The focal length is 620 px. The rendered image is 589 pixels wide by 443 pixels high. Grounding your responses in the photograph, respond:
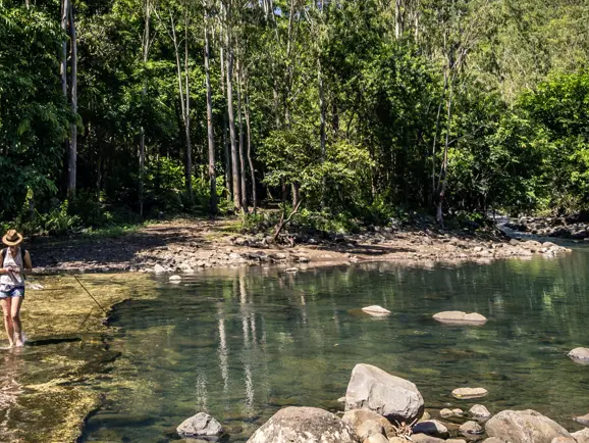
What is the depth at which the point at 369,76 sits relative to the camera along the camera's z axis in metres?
35.0

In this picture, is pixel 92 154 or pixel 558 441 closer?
pixel 558 441

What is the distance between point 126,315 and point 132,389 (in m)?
5.40

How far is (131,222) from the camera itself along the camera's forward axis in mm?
34616

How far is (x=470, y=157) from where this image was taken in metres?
37.4

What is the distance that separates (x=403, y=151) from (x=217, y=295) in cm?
2416

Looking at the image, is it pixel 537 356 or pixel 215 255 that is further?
pixel 215 255

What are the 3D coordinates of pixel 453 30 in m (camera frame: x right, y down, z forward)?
(9.23, -11.10, 36.58)

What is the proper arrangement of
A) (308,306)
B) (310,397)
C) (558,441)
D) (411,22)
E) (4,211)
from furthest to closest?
(411,22)
(4,211)
(308,306)
(310,397)
(558,441)

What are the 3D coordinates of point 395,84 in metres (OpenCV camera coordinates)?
(5.76, -7.83, 35.80)

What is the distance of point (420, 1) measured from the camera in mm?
42361

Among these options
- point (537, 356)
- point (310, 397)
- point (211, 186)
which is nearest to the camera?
point (310, 397)

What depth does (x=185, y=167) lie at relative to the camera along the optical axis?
141 feet

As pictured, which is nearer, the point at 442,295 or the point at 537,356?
the point at 537,356

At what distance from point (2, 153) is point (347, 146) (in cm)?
1555

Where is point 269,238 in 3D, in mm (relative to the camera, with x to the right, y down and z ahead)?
(-1176, 780, 28876)

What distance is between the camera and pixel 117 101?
1413 inches

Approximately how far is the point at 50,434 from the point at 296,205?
23.4m

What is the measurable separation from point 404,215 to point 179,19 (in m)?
20.7

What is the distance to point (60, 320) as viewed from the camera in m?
12.5

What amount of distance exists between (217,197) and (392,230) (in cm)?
1372

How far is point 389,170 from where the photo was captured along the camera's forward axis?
130 feet

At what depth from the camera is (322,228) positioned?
102 ft
